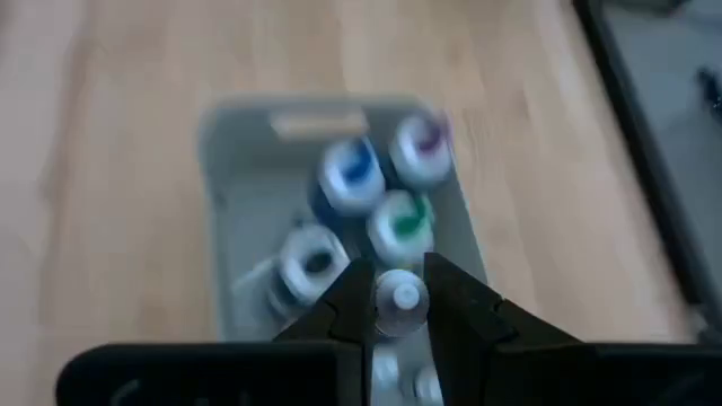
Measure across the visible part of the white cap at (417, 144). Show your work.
Real size ≈ 4.1 cm
Edges: (407, 119), (434, 184)
Size in the image = √((434 - 407)² + (184 - 119)²) = 70 px
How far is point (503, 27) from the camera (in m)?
0.40
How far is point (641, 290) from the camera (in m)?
0.33
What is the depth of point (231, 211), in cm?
24.8
